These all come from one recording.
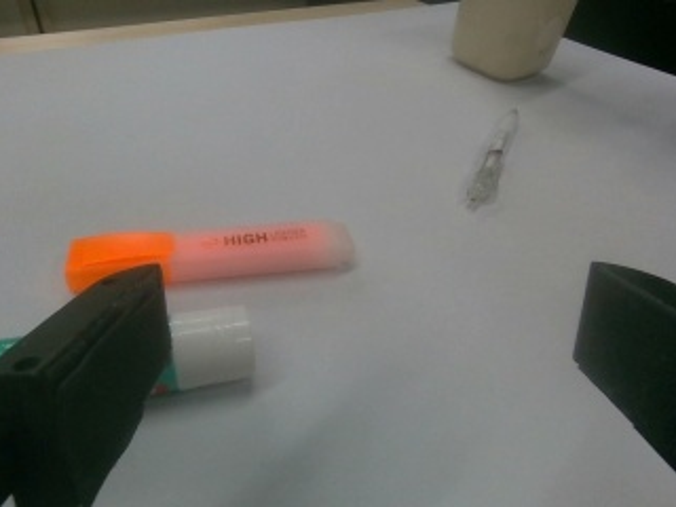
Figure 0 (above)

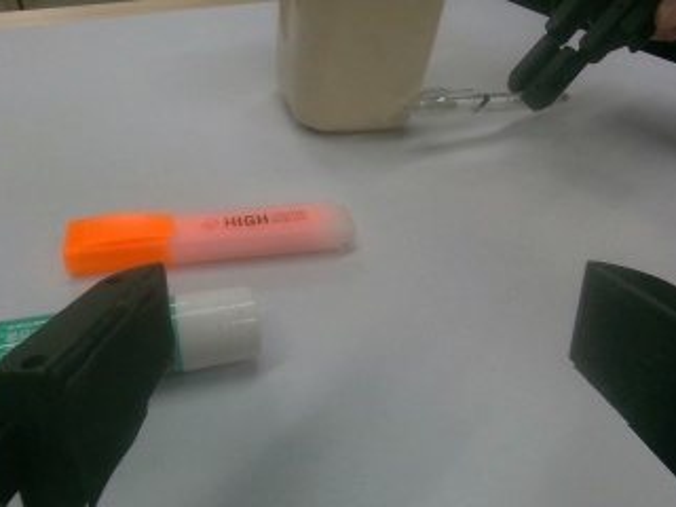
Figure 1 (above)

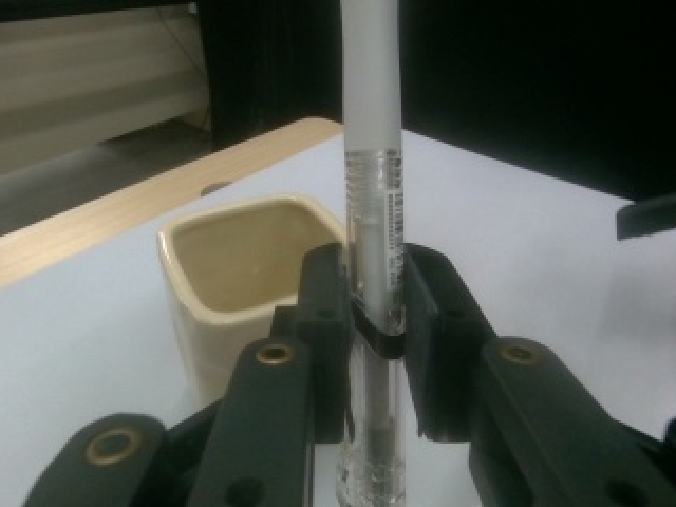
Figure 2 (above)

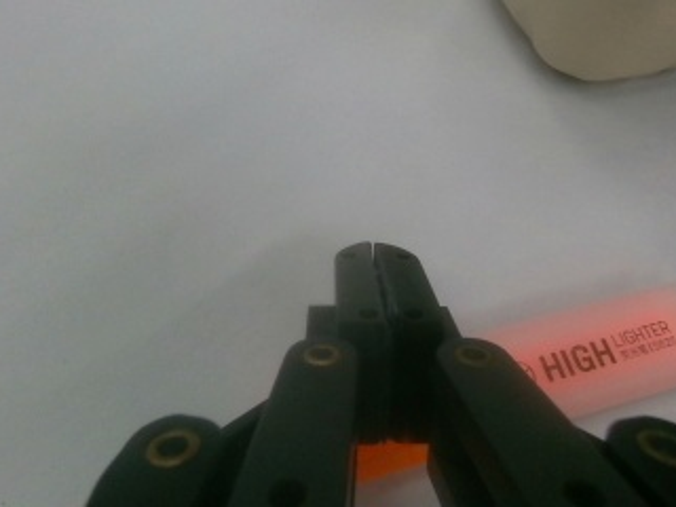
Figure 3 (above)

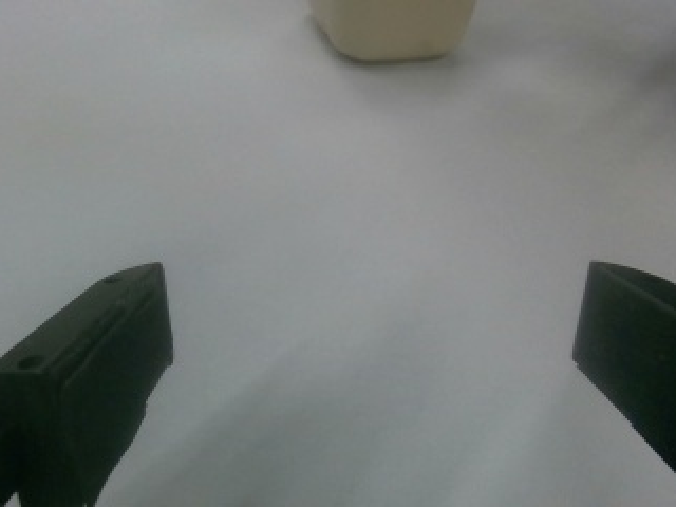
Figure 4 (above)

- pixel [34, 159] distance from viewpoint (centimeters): 18.3
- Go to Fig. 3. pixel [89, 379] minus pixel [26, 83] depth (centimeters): -3.5
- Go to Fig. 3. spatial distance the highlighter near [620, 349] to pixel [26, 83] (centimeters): 19.2
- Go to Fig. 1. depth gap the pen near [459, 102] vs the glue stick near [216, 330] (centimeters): 18.7
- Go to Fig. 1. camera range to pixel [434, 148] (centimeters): 29.8
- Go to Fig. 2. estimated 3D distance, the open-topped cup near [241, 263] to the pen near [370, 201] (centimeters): 15.7
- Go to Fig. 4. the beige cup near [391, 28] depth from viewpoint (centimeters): 23.9
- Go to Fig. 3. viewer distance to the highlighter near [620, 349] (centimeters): 11.4
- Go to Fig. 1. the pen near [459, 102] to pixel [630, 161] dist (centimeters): 12.7
